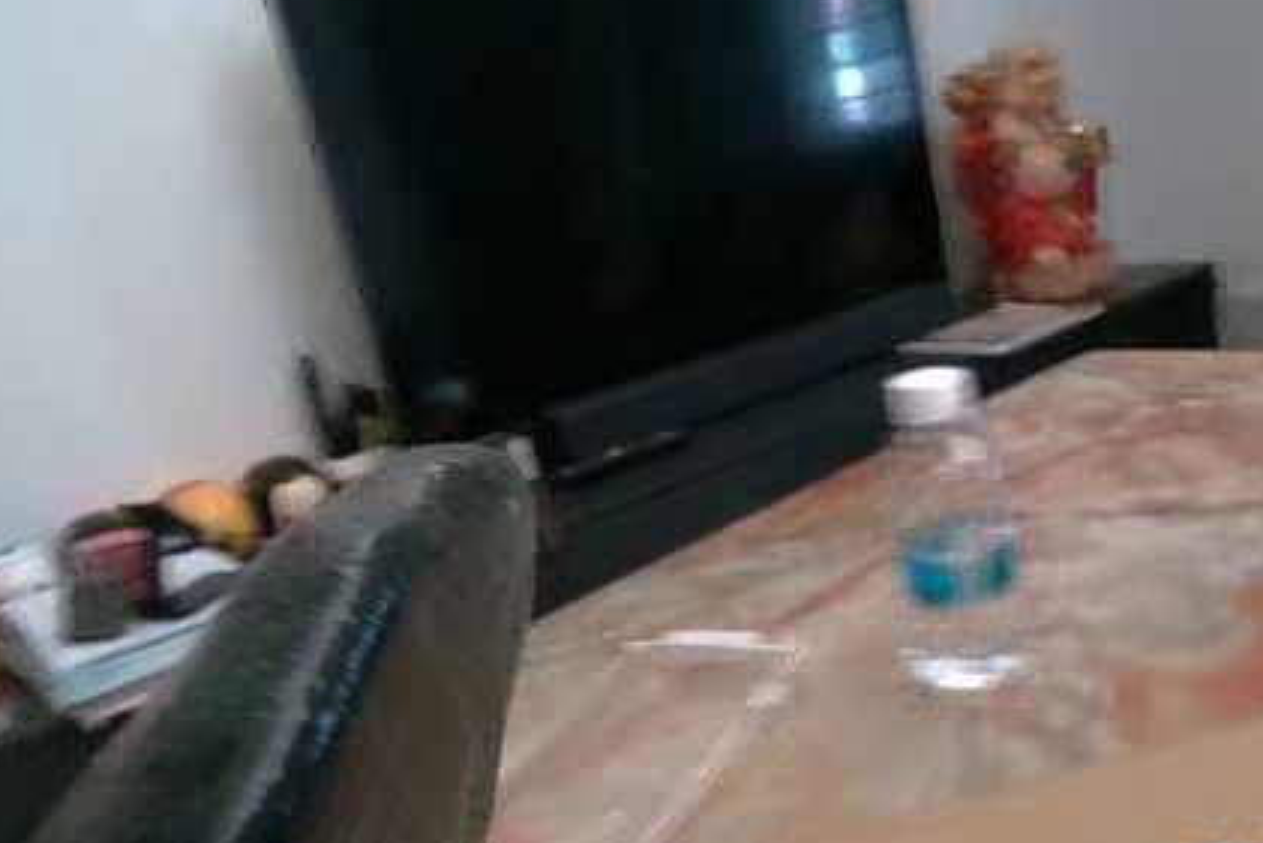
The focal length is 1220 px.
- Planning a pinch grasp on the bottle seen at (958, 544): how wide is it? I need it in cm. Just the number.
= 4.9
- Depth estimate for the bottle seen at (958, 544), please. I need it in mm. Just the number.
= 497
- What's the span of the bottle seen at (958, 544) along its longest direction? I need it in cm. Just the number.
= 13.7
